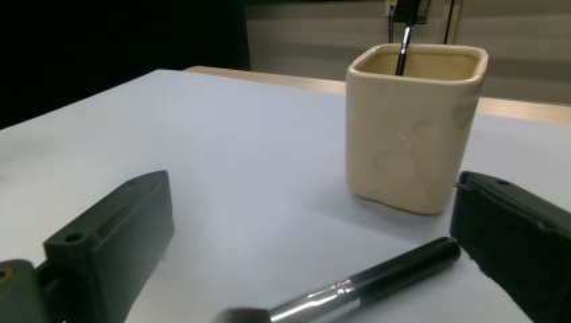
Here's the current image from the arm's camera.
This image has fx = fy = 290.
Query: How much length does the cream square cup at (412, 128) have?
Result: That's around 128 millimeters.
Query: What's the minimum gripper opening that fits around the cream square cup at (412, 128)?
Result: About 79 millimeters, judging by the image.
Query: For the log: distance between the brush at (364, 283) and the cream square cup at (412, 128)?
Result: It comes to 100 millimeters.
